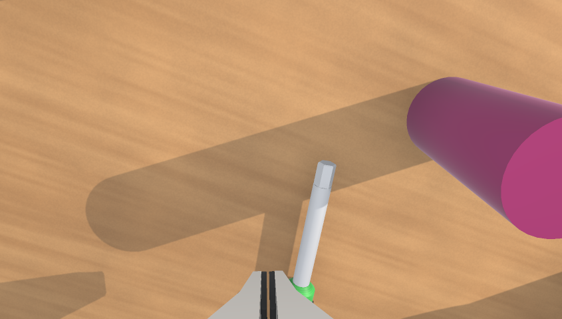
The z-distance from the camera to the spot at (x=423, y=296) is 8 in.
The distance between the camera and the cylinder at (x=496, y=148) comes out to 4 in.
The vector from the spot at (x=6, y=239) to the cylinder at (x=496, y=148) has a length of 8 in.
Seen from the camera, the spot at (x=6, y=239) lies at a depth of 7 in.
